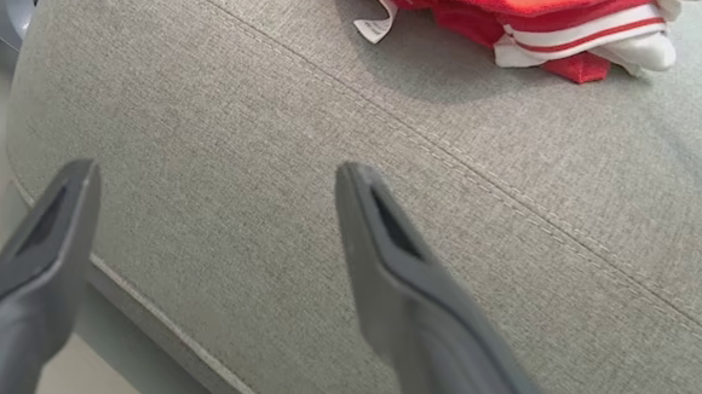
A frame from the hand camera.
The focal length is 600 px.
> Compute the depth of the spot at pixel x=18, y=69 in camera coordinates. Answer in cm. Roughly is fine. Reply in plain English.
Measured from the camera, the spot at pixel x=18, y=69 is 38 centimetres away.
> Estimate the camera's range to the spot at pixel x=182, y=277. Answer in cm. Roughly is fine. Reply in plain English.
The estimated depth of the spot at pixel x=182, y=277 from the camera is 37 centimetres.
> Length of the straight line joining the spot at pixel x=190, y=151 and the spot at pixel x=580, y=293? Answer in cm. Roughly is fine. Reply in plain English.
The segment joining the spot at pixel x=190, y=151 and the spot at pixel x=580, y=293 has a length of 21 centimetres.
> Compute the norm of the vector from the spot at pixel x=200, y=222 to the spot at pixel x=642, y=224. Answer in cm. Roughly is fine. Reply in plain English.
distance from the spot at pixel x=200, y=222 to the spot at pixel x=642, y=224 is roughly 22 centimetres
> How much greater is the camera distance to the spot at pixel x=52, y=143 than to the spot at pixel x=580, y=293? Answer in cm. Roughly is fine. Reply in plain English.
The depth of the spot at pixel x=52, y=143 minus the depth of the spot at pixel x=580, y=293 comes out to 6 centimetres.
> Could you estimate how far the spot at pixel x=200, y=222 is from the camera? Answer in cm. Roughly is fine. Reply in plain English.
The camera is separated from the spot at pixel x=200, y=222 by 34 centimetres.
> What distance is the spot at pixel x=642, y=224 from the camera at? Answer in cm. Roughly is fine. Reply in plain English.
The distance between the camera and the spot at pixel x=642, y=224 comes out to 32 centimetres.
